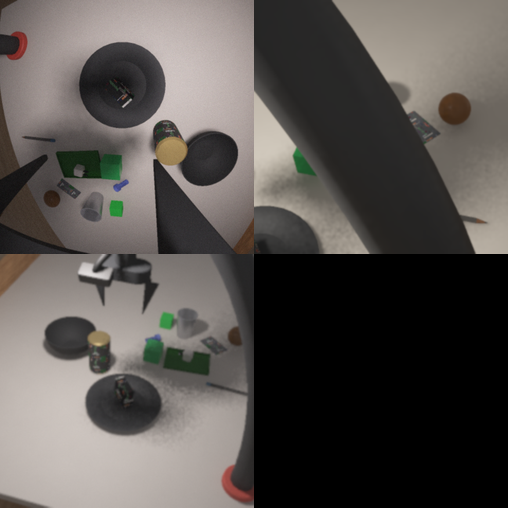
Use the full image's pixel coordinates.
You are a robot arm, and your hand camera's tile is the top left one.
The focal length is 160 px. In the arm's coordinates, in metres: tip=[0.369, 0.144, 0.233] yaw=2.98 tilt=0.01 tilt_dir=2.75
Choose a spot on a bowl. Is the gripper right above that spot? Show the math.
Bowl: at (209, 158)
Where the gripper would land: (126, 104)
Offset right in the picture ≈ 0.233 m
Offset up in the picture ≈ -0.176 m
Picture right, in the arm's axes = (cos(yaw), sin(yaw)) = (cos(2.98), sin(2.98)) = (-0.987, 0.161)
Picture up, in the arm's axes = (-sin(yaw), cos(yaw)) = (-0.161, -0.987)
Move = offset right · picture right + offset up · picture up = 0.233 · (-0.987, 0.161) + (-0.176) · (-0.161, -0.987) = (-0.202, 0.211) m
Target = tip + move = (0.369, 0.144) + (-0.202, 0.211) = (0.167, 0.355) m
Distance to move = √((-0.202)² + 0.211²) = 0.292 m
Lined up (within 0.02 m)? 0.292 ≥ 0.02, so no
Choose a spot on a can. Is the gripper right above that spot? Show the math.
Can: at (169, 143)
Where the gripper would land: (126, 104)
Offset right in the picture ≈ 0.085 m
Offset up in the picture ≈ -0.067 m
Picture right, in the arm's axes = (cos(yaw), sin(yaw)) = (cos(2.98), sin(2.98)) = (-0.987, 0.161)
Picture up, in the arm's axes = (-sin(yaw), cos(yaw)) = (-0.161, -0.987)
Move = offset right · picture right + offset up · picture up = 0.085 · (-0.987, 0.161) + (-0.067) · (-0.161, -0.987) = (-0.073, 0.080) m
Target = tip + move = (0.369, 0.144) + (-0.073, 0.080) = (0.296, 0.224) m
Distance to move = √((-0.073)² + 0.080²) = 0.108 m
Lined up (within 0.02 m)? 0.108 ≥ 0.02, so no
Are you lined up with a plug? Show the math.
Plug: at (80, 171)
Where the gripper would land: (126, 104)
Offset right in the picture ≈ -0.155 m
Offset up in the picture ≈ -0.201 m
Picture right, in the arm's axes = (cos(yaw), sin(yaw)) = (cos(2.98), sin(2.98)) = (-0.987, 0.161)
Picture up, in the arm's axes = (-sin(yaw), cos(yaw)) = (-0.161, -0.987)
Move = offset right · picture right + offset up · picture up = -0.155 · (-0.987, 0.161) + (-0.201) · (-0.161, -0.987) = (0.185, 0.173) m
Target = tip + move = (0.369, 0.144) + (0.185, 0.173) = (0.554, 0.317) m
Distance to move = √(0.185² + 0.173²) = 0.253 m
Lined up (within 0.02 m)? 0.253 ≥ 0.02, so no
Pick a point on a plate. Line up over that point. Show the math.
Plate: at (132, 74)
Where the gripper would land: (126, 104)
Offset right in the picture ≈ 0.008 m
Offset up in the picture ≈ 0.060 m
Picture right, in the arm's axes = (cos(yaw), sin(yaw)) = (cos(2.98), sin(2.98)) = (-0.987, 0.161)
Picture up, in the arm's axes = (-sin(yaw), cos(yaw)) = (-0.161, -0.987)
Move = offset right · picture right + offset up · picture up = 0.008 · (-0.987, 0.161) + 0.060 · (-0.161, -0.987) = (-0.018, -0.058) m
Target = tip + move = (0.369, 0.144) + (-0.018, -0.058) = (0.351, 0.086) m
Distance to move = √((-0.018)² + (-0.058)²) = 0.061 m
Lined up before moving (within 0.02 m)? 0.061 ≥ 0.02, so no
